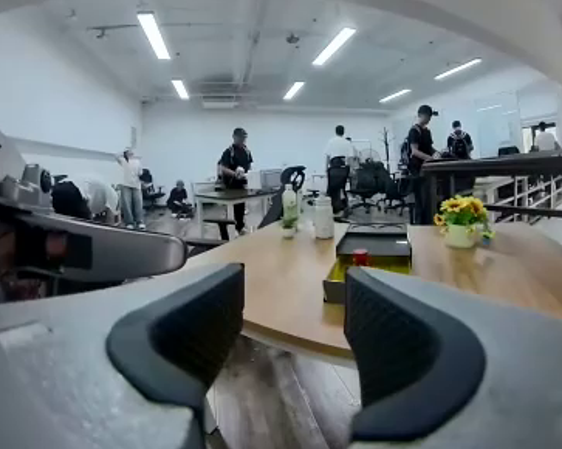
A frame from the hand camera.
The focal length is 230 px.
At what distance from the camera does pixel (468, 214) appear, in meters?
roughly 0.635 m
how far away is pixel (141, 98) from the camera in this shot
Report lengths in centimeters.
roughly 496.2 cm
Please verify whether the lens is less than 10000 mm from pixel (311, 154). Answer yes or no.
yes
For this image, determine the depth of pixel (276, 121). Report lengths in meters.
roughly 5.489 m
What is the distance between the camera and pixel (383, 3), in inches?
roughly 40.1 in
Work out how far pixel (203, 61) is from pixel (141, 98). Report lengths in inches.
roughly 89.9 in
